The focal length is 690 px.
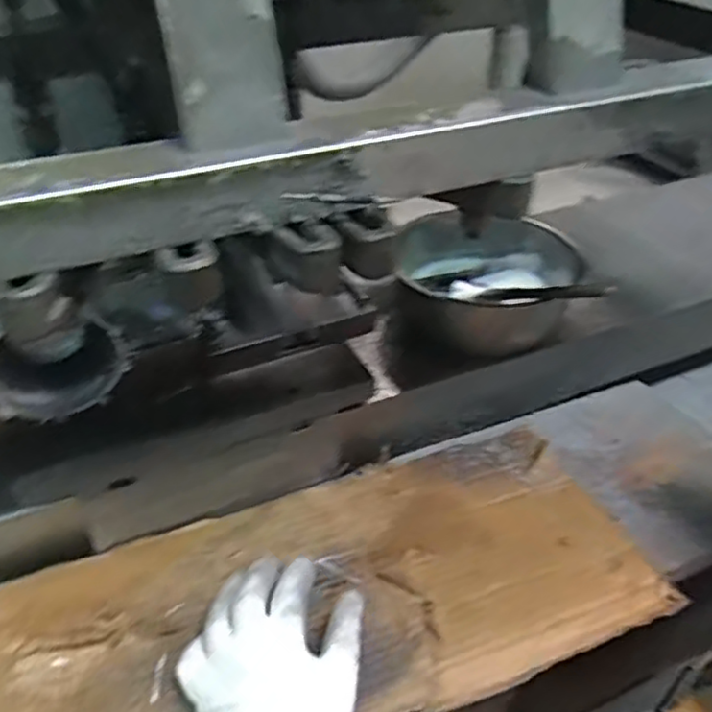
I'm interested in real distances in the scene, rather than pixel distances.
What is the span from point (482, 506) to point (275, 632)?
216mm

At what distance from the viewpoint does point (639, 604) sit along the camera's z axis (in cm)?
49.9

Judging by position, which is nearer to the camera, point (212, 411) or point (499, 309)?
point (212, 411)

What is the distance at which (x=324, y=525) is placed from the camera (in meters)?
0.566

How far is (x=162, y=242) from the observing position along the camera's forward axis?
1.195 ft

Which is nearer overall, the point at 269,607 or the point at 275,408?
the point at 269,607

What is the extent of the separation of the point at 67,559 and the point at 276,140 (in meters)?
0.373

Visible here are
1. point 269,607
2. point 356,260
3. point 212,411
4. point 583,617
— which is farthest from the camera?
point 212,411

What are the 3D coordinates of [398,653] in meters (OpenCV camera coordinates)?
(0.029, 0.204, 0.472)

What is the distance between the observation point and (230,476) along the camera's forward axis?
57.4 cm

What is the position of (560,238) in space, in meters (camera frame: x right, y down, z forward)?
(0.211, -0.121, 0.710)

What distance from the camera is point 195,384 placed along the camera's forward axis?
0.553 m

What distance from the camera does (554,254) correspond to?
72.0 centimetres

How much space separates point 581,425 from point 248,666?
385 millimetres

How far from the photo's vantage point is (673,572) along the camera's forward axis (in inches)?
20.64

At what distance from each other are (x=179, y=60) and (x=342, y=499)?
0.367 metres

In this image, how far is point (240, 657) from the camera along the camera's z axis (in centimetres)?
43.4

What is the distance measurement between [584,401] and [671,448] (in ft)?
0.294

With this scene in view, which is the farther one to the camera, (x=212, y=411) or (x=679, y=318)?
(x=679, y=318)

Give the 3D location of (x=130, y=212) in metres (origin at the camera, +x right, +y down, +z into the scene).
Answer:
(-0.115, -0.073, 0.351)

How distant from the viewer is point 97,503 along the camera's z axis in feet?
1.737

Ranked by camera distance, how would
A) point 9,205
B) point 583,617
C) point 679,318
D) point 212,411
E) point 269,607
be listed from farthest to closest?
point 679,318 → point 212,411 → point 583,617 → point 269,607 → point 9,205

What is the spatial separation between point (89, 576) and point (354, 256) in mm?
332
